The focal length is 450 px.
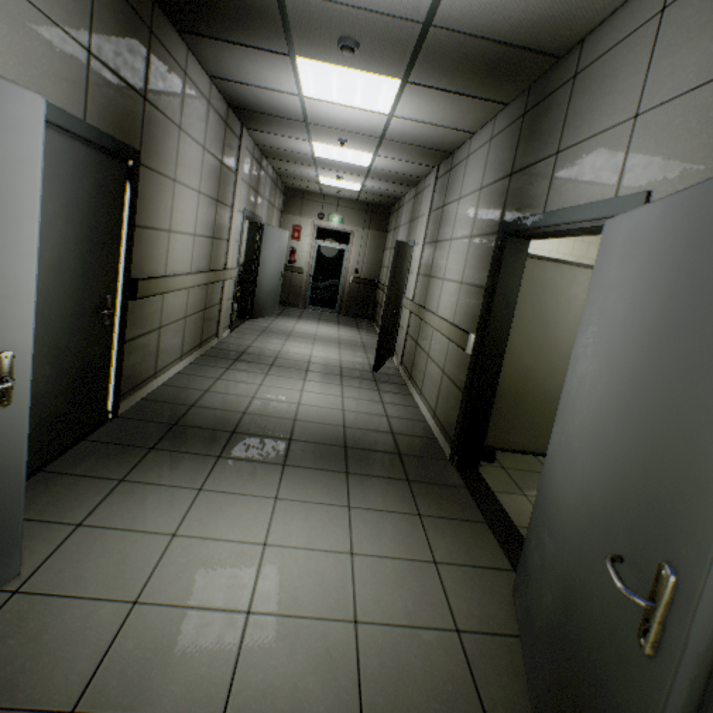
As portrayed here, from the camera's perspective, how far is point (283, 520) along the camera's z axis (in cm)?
289

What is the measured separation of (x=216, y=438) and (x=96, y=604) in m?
1.86

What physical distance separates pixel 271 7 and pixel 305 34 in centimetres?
36

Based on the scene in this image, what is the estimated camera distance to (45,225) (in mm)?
2586

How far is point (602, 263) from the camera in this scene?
2034mm

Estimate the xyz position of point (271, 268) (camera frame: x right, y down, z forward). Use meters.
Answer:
(-1.89, -2.00, 10.20)

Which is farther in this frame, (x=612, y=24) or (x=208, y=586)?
(x=612, y=24)

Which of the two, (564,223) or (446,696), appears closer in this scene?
(446,696)

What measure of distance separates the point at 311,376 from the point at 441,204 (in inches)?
120

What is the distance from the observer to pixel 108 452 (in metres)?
3.37

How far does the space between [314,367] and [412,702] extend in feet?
16.8

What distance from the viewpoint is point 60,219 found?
2705 mm

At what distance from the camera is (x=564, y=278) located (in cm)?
386

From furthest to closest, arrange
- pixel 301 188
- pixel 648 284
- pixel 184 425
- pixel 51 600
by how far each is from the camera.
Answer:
pixel 301 188, pixel 184 425, pixel 51 600, pixel 648 284

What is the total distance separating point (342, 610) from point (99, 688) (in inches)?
39.7

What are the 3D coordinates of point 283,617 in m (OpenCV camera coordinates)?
(-0.33, 1.20, 2.15)

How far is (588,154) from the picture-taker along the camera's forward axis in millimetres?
2555

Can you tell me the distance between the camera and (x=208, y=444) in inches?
148

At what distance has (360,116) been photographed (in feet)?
16.9

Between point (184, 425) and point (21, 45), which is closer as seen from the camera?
point (21, 45)

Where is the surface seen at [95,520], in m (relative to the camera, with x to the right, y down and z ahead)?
(-1.45, 0.90, 2.61)

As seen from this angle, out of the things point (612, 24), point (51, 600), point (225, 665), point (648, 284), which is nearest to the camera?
point (648, 284)

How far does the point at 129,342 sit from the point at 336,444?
203cm
